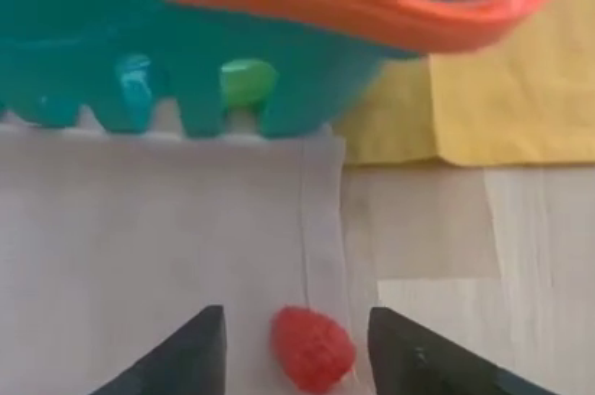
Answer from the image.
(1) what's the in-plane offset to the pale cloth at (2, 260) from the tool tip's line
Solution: Left by 9.1 cm; up by 0.0 cm.
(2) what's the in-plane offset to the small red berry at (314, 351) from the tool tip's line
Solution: Right by 1.0 cm; down by 2.0 cm.
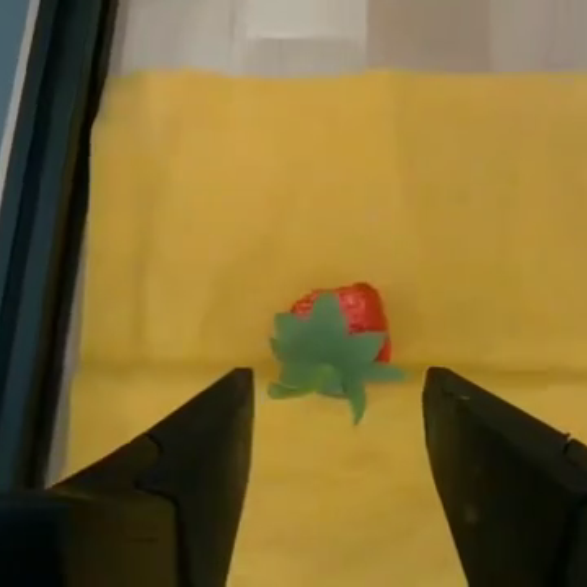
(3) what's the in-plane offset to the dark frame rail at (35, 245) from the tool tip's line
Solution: Left by 9.7 cm; up by 1.2 cm.
